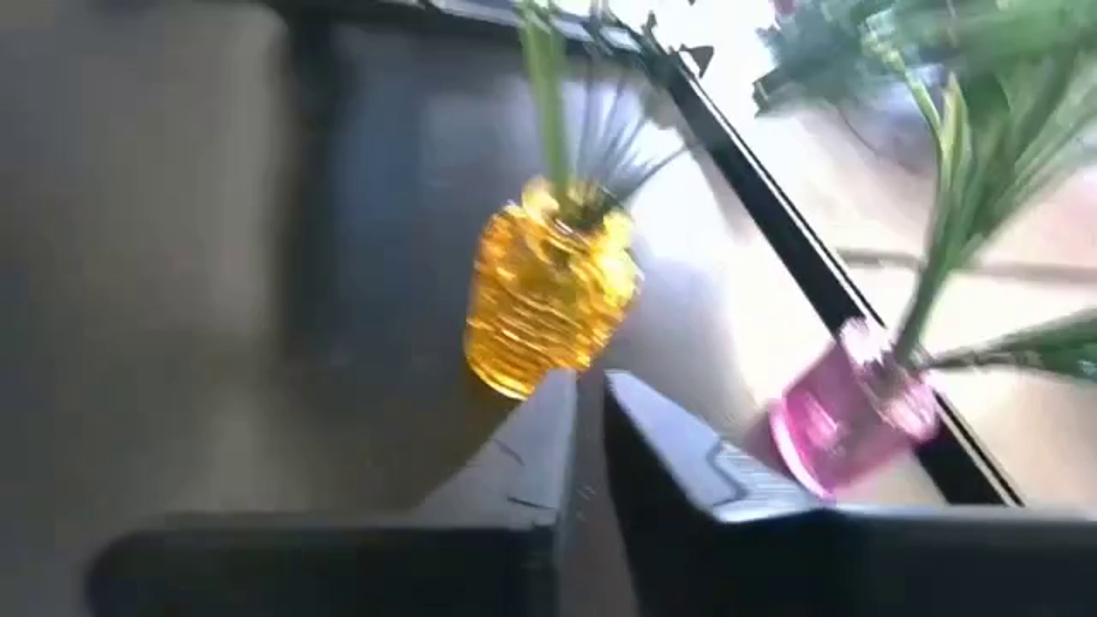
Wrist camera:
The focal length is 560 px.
(1) camera to the purple vase near 854,412 distance pls
(Unit: metres) Format: JSON
Solution: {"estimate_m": 0.263}
(2) camera to the yellow vase near 557,275 distance pls
(Unit: metres) Format: JSON
Solution: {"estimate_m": 0.226}
(3) What would you say the width of the purple vase near 854,412 is? (Unit: metres) Format: JSON
Solution: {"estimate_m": 0.077}
